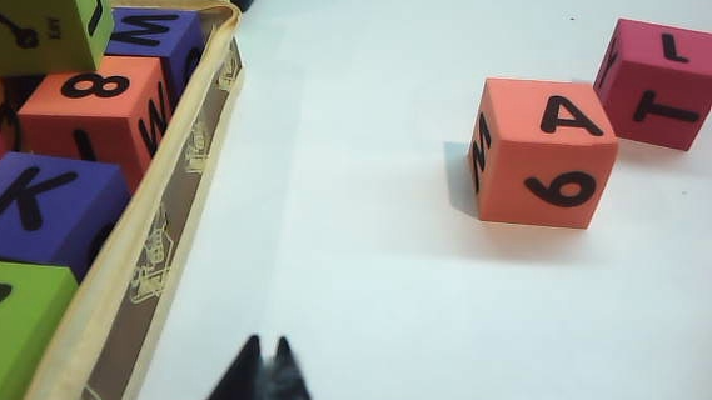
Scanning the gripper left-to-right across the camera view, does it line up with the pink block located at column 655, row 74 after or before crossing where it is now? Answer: after
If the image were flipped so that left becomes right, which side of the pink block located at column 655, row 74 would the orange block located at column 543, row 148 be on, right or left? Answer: right
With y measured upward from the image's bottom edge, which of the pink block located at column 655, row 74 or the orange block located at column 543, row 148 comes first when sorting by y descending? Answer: the pink block
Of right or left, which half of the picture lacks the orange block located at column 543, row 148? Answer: left
